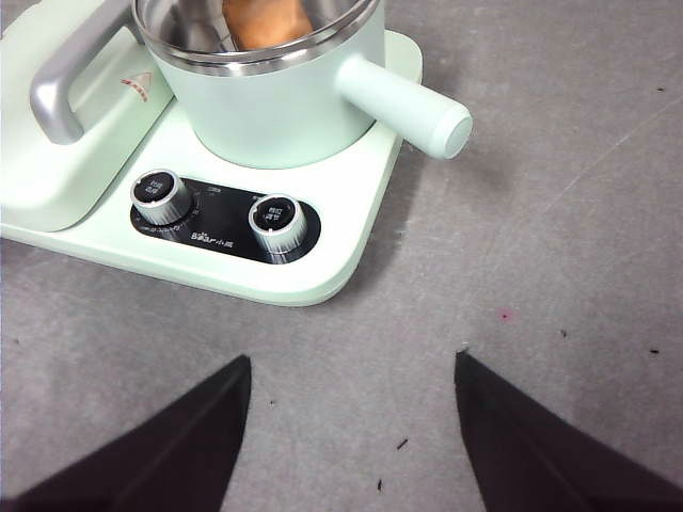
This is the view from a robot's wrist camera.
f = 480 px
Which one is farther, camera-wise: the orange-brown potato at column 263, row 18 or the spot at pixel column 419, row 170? the spot at pixel column 419, row 170
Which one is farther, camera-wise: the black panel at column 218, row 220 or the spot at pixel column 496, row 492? the black panel at column 218, row 220
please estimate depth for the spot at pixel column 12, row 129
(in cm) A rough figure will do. 34 centimeters
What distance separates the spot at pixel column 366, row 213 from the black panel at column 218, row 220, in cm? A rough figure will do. 10 centimeters
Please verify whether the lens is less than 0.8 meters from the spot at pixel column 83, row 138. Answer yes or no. yes
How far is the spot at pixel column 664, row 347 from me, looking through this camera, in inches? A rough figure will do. 12 inches
